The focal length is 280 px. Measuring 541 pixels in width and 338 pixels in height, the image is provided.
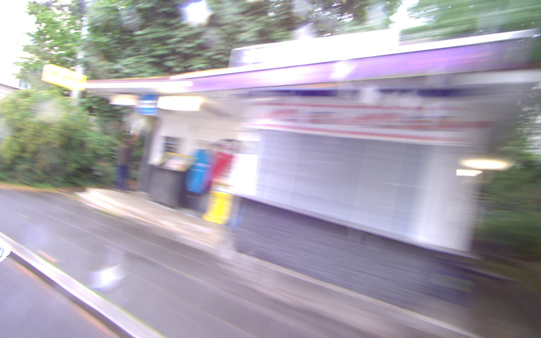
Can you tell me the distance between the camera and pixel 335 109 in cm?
440

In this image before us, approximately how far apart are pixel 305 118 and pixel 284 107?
0.51m

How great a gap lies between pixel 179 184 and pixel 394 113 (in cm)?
607

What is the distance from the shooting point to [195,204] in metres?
8.44

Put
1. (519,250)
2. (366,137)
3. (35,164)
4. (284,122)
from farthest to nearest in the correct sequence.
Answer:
(35,164) > (519,250) > (284,122) > (366,137)

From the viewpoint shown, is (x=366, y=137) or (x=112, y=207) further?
(x=112, y=207)

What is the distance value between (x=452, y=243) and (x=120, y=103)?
8022 millimetres

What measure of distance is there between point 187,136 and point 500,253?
9.40 metres

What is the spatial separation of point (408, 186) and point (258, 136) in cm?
266

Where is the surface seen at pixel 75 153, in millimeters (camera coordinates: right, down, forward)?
(-6861, -760, 9742)

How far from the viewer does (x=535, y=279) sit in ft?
18.2

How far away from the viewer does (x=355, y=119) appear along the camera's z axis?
413cm

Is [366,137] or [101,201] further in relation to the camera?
[101,201]

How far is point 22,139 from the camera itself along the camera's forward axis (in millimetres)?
8416

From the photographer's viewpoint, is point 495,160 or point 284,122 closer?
point 284,122

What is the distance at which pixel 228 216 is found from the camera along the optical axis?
758cm

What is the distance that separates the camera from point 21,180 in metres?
8.93

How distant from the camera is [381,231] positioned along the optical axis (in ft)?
12.4

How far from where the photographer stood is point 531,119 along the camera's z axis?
11.4 feet

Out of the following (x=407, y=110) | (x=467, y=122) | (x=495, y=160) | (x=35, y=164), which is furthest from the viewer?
(x=35, y=164)

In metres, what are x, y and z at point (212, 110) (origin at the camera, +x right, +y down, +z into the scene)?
(-1.47, -1.57, 6.91)

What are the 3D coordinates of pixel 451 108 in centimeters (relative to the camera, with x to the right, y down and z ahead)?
(201, -74, 311)

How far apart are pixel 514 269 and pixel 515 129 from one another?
4.55m
